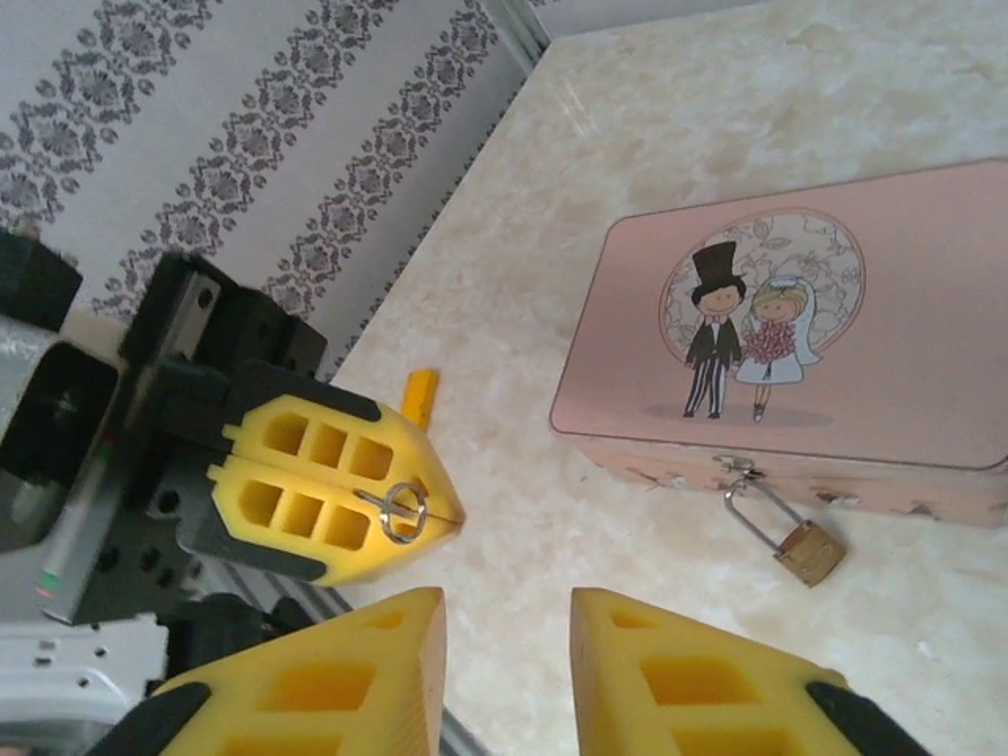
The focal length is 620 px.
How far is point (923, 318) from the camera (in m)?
0.302
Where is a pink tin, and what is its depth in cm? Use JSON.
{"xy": [807, 337], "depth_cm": 33.2}
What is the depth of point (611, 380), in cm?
39.4
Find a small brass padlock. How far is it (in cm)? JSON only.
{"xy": [810, 552], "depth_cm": 34.3}
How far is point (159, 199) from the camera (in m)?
0.629
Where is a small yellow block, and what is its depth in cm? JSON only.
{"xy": [421, 385], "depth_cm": 61.6}
